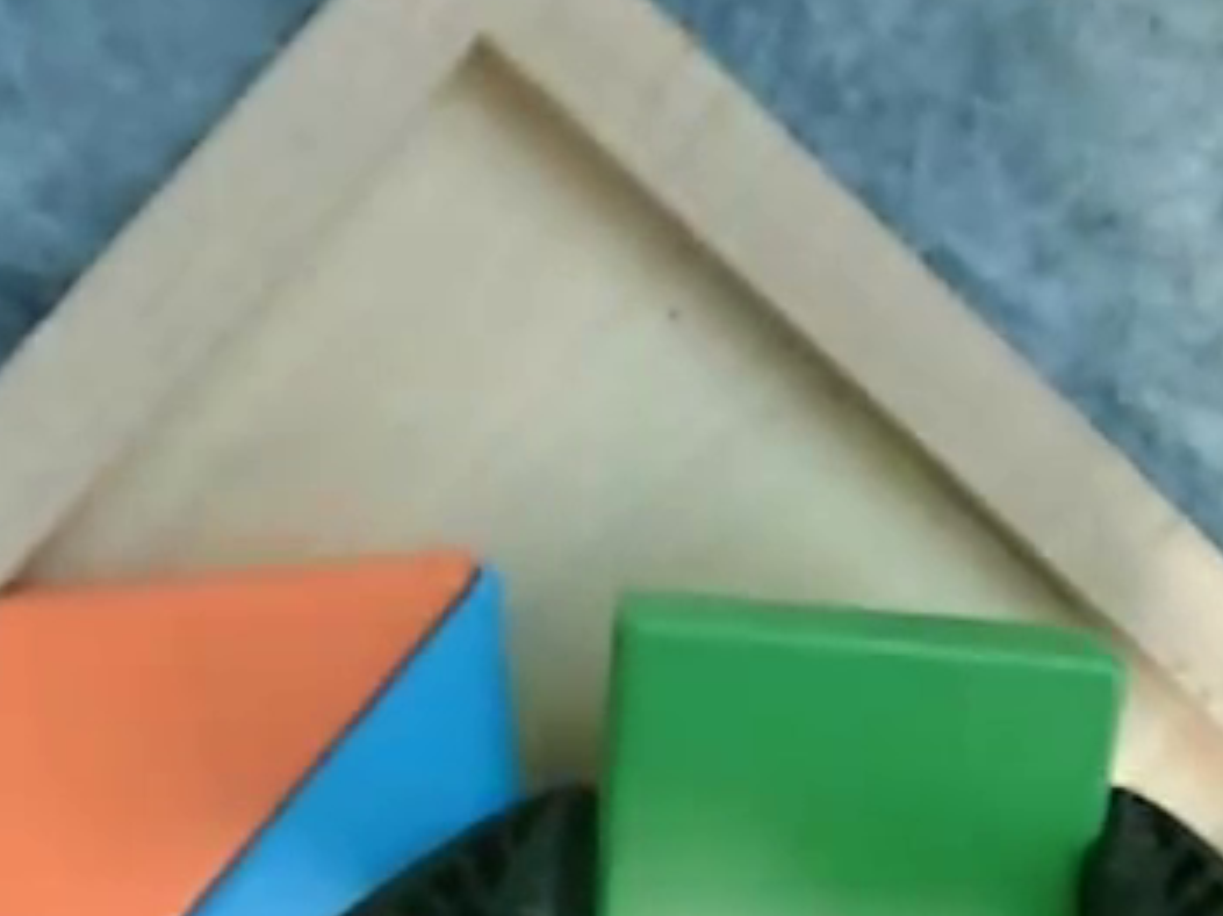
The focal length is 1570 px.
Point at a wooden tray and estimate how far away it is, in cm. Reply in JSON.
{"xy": [496, 283], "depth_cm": 12.0}
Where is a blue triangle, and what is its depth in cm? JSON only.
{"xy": [419, 771], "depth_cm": 11.7}
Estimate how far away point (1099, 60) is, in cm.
12.6
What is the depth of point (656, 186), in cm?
11.5
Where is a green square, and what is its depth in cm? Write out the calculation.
Location: (851, 806)
Opposite edges: (603, 833), (1079, 873)
Apparent size = √((1079 − 603)² + (873 − 833)²) = 478 px
True size ≈ 3.3 cm
Distance = focal length × true size ÷ apparent size = 1570 × 3.3 ÷ 478 = 10.8 cm
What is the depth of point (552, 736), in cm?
12.6
